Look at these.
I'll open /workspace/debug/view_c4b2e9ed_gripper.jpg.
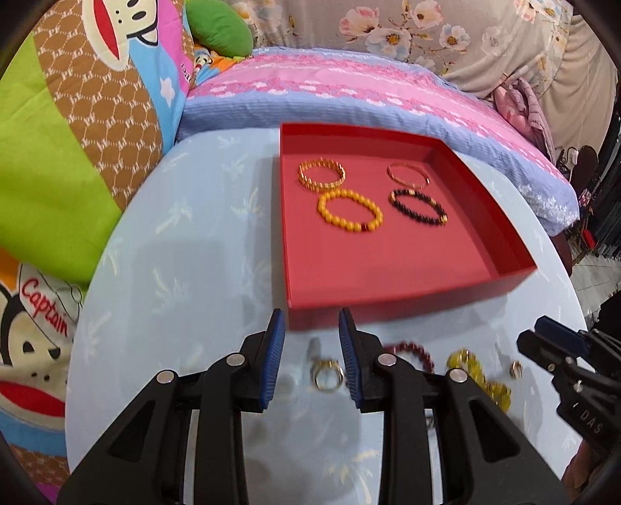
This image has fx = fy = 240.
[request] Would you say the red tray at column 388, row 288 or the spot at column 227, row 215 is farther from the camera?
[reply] The spot at column 227, row 215 is further away.
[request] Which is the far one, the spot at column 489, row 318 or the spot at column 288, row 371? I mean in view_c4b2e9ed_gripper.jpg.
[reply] The spot at column 489, row 318 lies farther out.
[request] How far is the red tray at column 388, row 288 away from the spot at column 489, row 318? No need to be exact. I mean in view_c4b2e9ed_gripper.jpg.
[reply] I'd say 5 inches.
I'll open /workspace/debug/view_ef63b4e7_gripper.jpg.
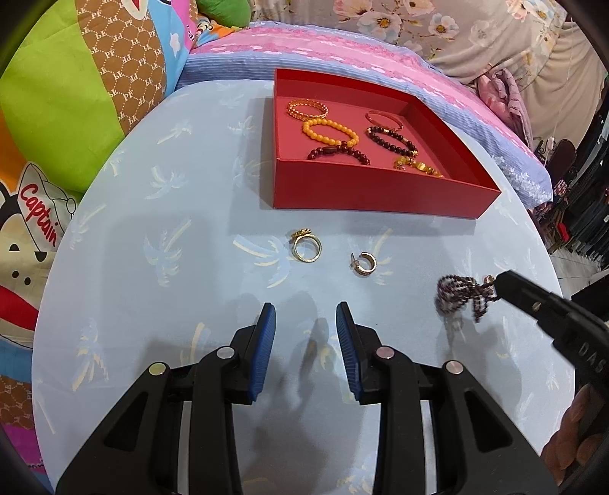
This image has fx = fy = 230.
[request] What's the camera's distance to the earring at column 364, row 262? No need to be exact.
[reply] The camera is 7 inches from the earring at column 364, row 262.
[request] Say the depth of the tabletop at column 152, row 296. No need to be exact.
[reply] The depth is 5 inches.
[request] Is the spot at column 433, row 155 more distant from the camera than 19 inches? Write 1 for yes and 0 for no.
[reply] 0
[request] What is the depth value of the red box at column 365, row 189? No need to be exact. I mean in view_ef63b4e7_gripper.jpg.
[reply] Its depth is about 7 inches.
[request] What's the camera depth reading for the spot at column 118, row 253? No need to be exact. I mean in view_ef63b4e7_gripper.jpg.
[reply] 6 inches, roughly.
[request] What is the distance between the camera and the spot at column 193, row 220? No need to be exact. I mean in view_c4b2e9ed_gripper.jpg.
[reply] About 9 inches from the camera.
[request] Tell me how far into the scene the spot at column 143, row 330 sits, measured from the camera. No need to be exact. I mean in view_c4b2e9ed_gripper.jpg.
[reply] Its depth is about 6 inches.
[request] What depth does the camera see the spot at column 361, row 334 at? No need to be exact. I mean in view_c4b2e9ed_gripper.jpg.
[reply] Looks like 4 inches.
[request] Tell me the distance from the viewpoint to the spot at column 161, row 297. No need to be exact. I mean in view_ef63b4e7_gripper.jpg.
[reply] 5 inches, roughly.
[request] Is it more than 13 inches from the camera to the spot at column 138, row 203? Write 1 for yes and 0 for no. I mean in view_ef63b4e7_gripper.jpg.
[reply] 0
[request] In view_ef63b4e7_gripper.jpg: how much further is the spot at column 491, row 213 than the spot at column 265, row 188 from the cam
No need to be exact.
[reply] Close to 2 inches.
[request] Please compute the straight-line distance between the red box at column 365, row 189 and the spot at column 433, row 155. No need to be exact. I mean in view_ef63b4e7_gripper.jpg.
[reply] Somewhere around 8 inches.
